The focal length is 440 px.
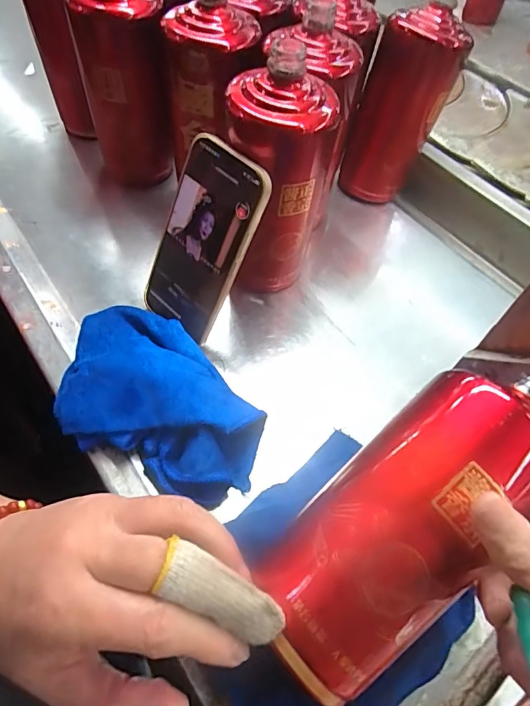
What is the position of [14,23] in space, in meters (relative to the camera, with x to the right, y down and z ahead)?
(-0.475, -0.625, 0.838)

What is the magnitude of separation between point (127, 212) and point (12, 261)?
12.8 cm

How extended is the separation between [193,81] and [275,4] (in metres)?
0.116

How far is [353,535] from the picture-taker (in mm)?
209

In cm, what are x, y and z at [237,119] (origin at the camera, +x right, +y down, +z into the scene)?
(-2.0, -16.6, 31.4)

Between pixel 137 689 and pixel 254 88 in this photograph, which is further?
pixel 254 88

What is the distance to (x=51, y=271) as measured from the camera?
431mm

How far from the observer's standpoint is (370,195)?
506 millimetres

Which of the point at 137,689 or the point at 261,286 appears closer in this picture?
the point at 137,689

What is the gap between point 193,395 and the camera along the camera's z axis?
1.030ft

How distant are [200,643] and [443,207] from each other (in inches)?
19.74

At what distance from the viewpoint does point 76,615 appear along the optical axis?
17.3 cm

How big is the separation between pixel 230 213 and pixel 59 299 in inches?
7.63

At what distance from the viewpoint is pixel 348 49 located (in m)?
0.350

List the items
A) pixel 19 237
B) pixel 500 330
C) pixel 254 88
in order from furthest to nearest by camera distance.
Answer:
pixel 19 237, pixel 254 88, pixel 500 330

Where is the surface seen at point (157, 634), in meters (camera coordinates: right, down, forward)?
(-0.042, 0.109, 0.173)

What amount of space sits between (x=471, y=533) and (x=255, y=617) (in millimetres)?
104

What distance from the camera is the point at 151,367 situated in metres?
0.325

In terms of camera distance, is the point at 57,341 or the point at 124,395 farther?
the point at 57,341

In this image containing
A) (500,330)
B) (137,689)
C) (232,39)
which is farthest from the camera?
(232,39)

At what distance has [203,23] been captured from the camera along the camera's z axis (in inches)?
14.18

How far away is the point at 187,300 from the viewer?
378 millimetres

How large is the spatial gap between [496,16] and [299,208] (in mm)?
619
